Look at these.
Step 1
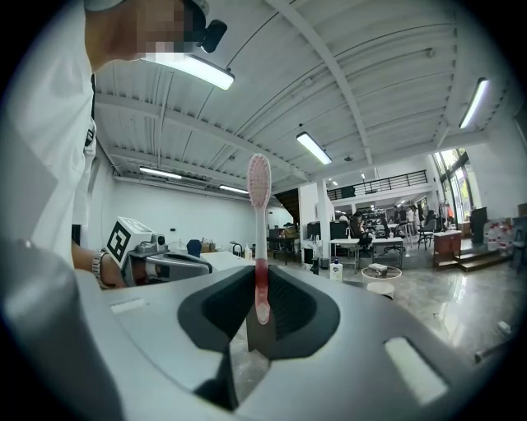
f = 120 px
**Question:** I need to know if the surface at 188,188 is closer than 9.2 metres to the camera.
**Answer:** Yes.

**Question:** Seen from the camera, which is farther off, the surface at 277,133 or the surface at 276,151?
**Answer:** The surface at 276,151.

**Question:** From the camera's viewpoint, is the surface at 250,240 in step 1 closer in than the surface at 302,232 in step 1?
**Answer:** No.

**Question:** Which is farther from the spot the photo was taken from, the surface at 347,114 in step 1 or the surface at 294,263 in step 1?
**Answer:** The surface at 294,263 in step 1.

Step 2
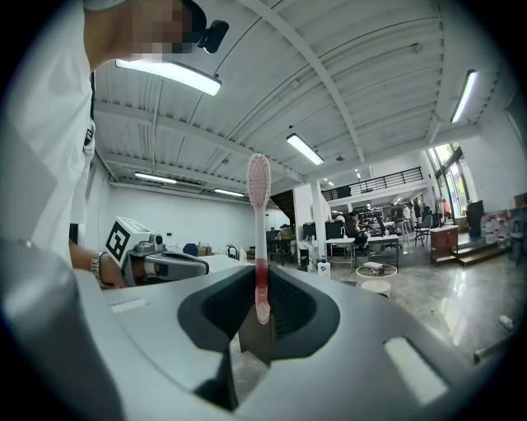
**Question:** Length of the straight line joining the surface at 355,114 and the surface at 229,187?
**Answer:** 4.19 metres.

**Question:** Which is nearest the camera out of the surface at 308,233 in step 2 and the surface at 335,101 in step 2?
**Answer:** The surface at 335,101 in step 2.

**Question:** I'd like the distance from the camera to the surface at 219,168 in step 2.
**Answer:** 3.28 metres.

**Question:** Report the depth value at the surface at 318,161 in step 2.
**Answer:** 2.46 metres.

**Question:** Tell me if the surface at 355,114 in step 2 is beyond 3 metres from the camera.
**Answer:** No.

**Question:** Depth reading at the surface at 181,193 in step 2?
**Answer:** 4.06 metres.

